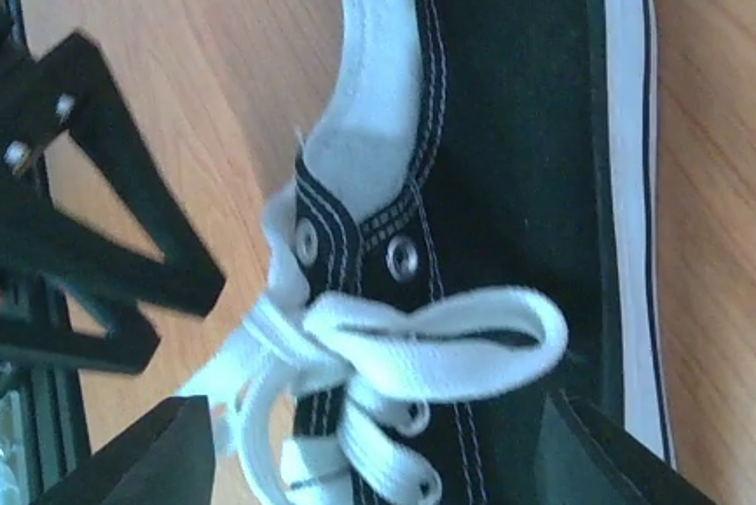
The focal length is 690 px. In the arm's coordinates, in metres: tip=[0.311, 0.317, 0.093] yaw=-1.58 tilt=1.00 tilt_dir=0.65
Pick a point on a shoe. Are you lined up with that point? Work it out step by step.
Shoe: at (461, 226)
Spot straight below the gripper: (629, 418)
Error right in the image ≈ -0.018 m
Error up in the image ≈ 0.041 m
Image right, in the arm's axes = (cos(yaw), sin(yaw)) = (cos(-1.58), sin(-1.58)) = (-0.009, -1.000)
Image up, in the arm's axes = (-sin(yaw), cos(yaw)) = (1.000, -0.009)
Move = error right × image right + error up × image up = -0.018 × (-0.009, -1.000) + 0.041 × (1.000, -0.009) = (0.041, 0.018) m
Target = tip + move = (0.311, 0.317) + (0.041, 0.018) = (0.352, 0.335) m
Distance to move = √(0.041² + 0.018²) = 0.045 m
Lined up (within 0.02 m)? 0.045 ≥ 0.02, so no
